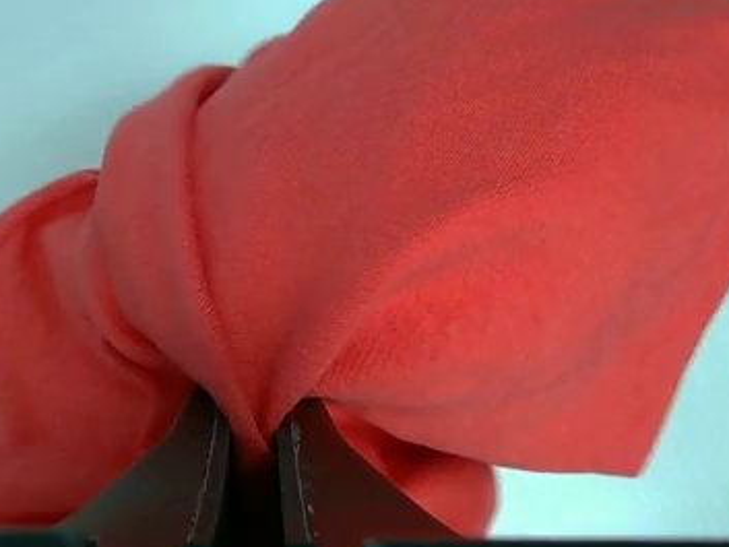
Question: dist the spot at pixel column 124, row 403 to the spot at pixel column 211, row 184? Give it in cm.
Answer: 4 centimeters

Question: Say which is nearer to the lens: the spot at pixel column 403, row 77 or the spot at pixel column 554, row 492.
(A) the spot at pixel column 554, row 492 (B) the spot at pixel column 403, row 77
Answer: (B) the spot at pixel column 403, row 77

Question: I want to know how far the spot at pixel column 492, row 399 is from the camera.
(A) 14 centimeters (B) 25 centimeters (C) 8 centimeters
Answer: (A) 14 centimeters

